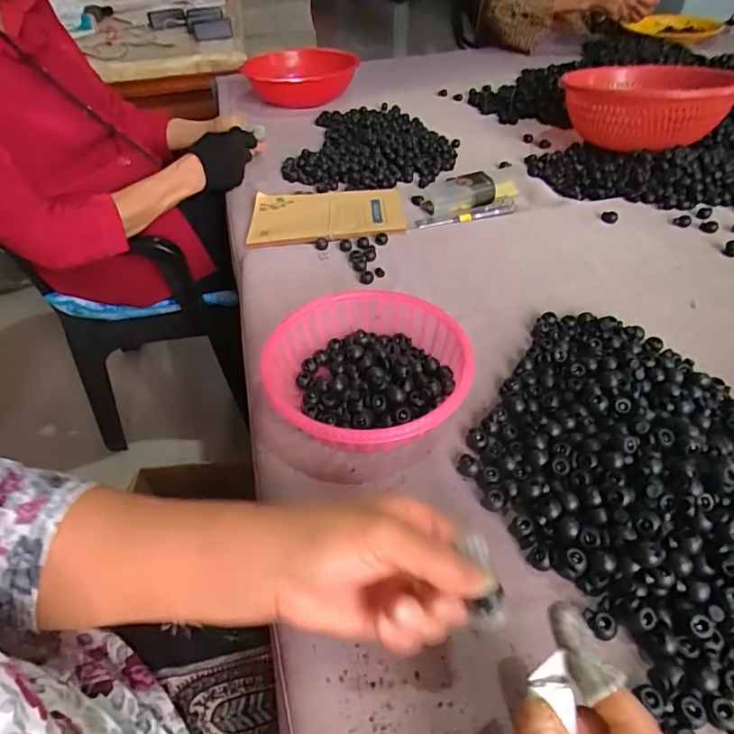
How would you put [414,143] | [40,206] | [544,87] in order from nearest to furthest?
[40,206] < [414,143] < [544,87]

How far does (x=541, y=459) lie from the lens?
0.367 metres

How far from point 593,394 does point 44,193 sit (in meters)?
0.764

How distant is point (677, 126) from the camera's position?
2.374 ft

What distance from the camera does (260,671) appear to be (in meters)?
0.386

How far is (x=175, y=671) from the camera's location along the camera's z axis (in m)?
0.372

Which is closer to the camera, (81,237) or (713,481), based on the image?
(713,481)

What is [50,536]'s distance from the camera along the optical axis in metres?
0.280

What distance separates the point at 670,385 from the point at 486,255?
272mm

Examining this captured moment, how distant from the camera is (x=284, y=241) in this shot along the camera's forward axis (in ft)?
2.148

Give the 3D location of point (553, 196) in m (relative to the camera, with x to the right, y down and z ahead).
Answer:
(0.284, -0.261, 0.764)

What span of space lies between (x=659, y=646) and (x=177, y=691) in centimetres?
32.3

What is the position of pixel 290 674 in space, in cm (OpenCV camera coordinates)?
(-4.5, 18.0, 29.4)

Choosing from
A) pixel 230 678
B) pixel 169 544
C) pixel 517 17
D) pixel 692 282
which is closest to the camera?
pixel 169 544

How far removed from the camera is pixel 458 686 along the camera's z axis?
0.950 ft

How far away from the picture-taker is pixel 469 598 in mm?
236

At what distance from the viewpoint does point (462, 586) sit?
23.6 centimetres

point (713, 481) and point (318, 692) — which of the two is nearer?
point (318, 692)

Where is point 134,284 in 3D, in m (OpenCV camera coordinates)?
(-0.394, -0.140, 0.850)

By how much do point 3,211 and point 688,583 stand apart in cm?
80.0

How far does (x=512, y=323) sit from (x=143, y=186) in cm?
55.0

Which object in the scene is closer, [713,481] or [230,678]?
[713,481]

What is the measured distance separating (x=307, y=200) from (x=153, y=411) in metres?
1.138
